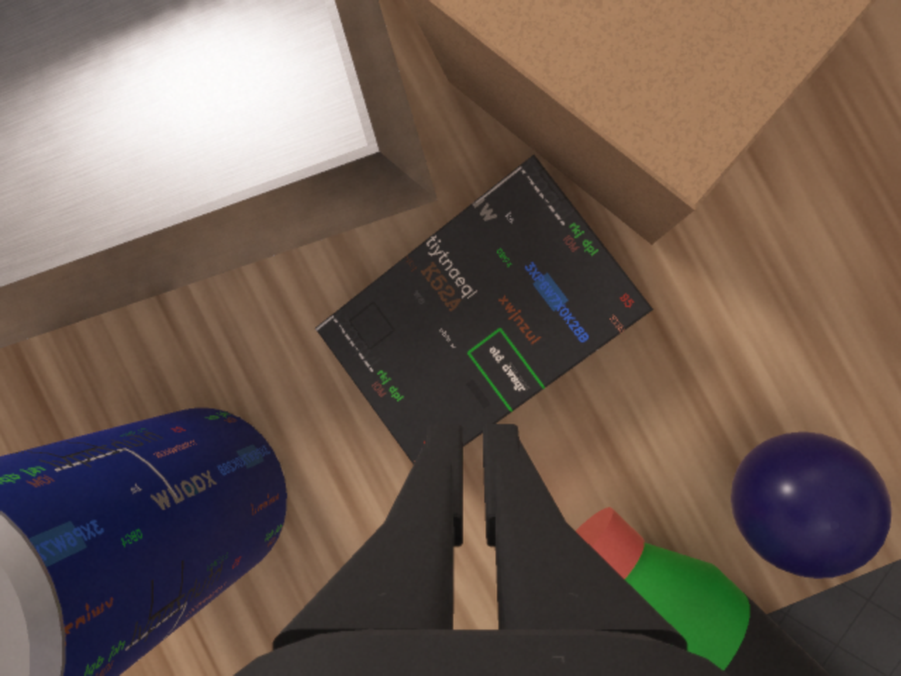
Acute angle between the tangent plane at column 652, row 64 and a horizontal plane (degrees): 0
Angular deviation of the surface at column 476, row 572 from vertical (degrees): 90
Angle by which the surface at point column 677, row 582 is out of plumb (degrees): 34
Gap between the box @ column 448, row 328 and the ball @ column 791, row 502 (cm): 5.3
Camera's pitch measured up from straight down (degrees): 10
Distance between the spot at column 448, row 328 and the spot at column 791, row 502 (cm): 11.1
